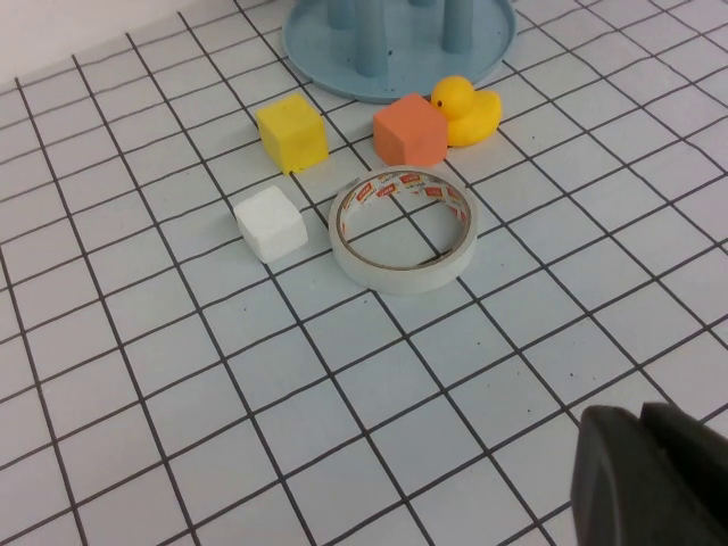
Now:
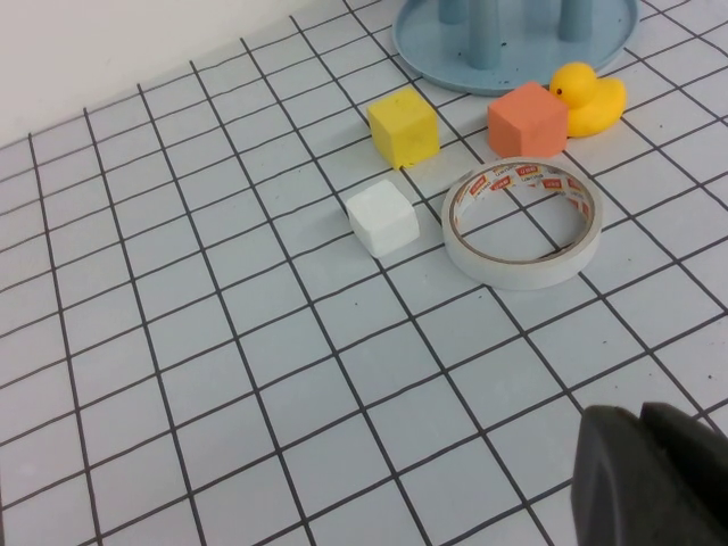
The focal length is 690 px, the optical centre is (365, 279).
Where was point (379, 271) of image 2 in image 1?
[268, 276]
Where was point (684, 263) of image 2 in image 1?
[550, 268]
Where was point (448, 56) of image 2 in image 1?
[337, 61]
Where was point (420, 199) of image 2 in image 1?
[309, 204]
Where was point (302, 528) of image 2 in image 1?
[188, 536]
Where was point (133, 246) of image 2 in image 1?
[10, 250]
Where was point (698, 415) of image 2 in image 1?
[561, 410]
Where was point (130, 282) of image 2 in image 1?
[7, 289]
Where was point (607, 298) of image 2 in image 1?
[482, 301]
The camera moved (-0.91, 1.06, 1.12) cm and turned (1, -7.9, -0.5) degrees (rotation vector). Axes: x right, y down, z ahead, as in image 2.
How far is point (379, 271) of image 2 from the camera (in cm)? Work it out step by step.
Match in image 1: (268, 276)
Lens distortion: small
Without the rotation = (268, 276) rotated by (-1, 7.9, 0.5) degrees = (364, 288)
Parallax in y = 288 - 271 = 17 px
Pixels from centre = 288 - 279 = 9 px
Depth = (focal length · move down - pixels from centre · move ahead) / parallax = (690 · 1.06 - 9 · 1.12) / 17 = (731.4 - 10.08) / 17 = 721.32 / 17 = 42.4 cm
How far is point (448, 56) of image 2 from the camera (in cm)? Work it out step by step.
Match in image 1: (337, 61)
Lens distortion: small
Without the rotation = (337, 61) rotated by (-1, 7.9, 0.5) degrees = (434, 74)
Parallax in y = 74 - 56 = 18 px
Pixels from centre = 74 - 279 = -205 px
Depth = (focal length · move down - pixels from centre · move ahead) / parallax = (690 · 1.06 - (-205) · 1.12) / 18 = (731.4 - (-229.6)) / 18 = 961 / 18 = 53.4 cm
